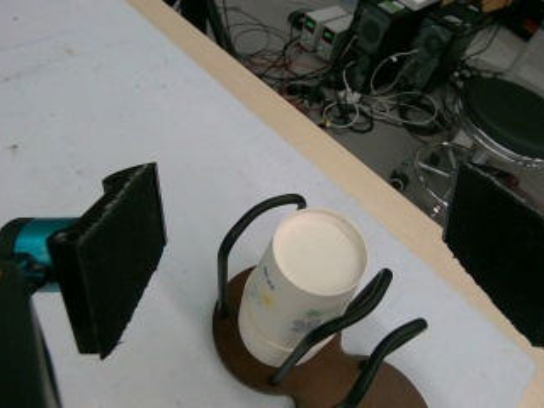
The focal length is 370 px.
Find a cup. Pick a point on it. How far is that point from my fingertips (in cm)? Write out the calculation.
Where the fingertips would meet: at (304, 225), depth ≈ 11.2 cm
Cup: at (303, 279), depth ≈ 18.8 cm
Forward = object depth - fingertip depth = 18.8 - 11.2 = 7.6 cm
Right of the fingertips ≈ 0.6 cm
Down from the fingertips ≈ 3.2 cm
Total distance = sqrt(forward^2 + right^2 + down^2) = sqrt(7.6^2 + 0.6^2 + 3.2^2) = 8.3 cm
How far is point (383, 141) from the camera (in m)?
1.51
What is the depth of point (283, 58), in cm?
172.1
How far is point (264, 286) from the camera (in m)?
0.21
